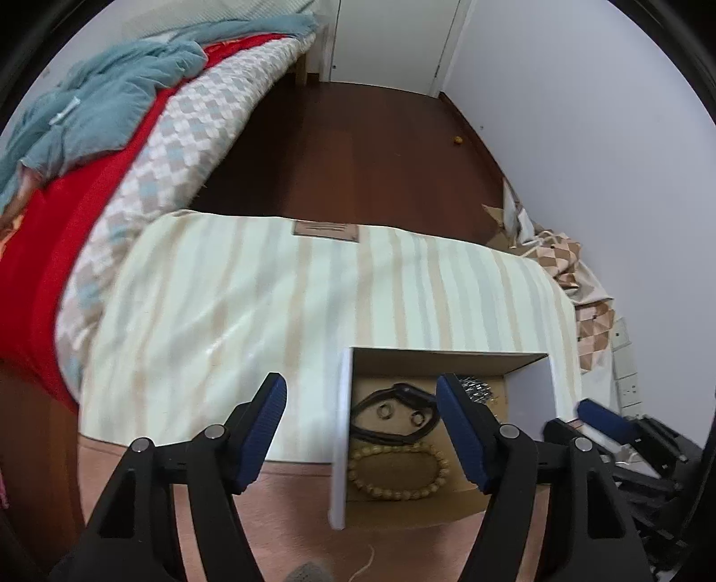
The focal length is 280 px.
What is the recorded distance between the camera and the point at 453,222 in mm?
1002

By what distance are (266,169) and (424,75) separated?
1.56 m

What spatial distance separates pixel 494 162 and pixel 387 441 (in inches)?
57.65

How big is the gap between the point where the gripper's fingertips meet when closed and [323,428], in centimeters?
11.0

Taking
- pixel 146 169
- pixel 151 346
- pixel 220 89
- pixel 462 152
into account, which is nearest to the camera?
pixel 151 346

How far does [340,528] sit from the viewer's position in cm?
12.0

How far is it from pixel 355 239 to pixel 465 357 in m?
0.18

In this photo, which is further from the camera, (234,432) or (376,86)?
(376,86)

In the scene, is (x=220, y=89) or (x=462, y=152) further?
(x=462, y=152)

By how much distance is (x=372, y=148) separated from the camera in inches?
45.29

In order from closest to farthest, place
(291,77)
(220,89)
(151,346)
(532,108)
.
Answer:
(151,346), (220,89), (532,108), (291,77)

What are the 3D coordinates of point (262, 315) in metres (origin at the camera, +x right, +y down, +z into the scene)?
(-0.090, 0.011, 0.241)

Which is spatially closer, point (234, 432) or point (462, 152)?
point (234, 432)

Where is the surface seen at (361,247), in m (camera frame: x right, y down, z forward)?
(0.001, -0.061, 0.296)

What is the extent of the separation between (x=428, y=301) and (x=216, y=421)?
23.3 cm

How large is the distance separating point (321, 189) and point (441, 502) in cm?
101.1

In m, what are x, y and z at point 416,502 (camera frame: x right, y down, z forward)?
(0.047, 0.167, 0.183)

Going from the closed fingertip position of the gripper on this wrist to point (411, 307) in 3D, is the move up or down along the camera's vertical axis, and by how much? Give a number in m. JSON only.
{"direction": "up", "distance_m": 0.031}

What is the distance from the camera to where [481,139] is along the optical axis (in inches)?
50.36

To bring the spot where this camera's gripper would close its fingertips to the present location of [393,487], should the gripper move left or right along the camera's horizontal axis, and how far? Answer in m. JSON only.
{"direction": "right", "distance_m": 0.028}

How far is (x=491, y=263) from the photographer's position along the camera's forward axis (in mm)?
318

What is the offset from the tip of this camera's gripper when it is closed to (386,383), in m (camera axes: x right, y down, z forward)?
(0.023, 0.035, 0.102)

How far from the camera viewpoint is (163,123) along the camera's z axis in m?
0.33

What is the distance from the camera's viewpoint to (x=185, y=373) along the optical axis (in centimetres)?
20.4

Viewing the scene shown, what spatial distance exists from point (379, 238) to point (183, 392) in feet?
0.85

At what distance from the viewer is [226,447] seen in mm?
69

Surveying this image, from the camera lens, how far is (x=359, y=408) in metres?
0.22
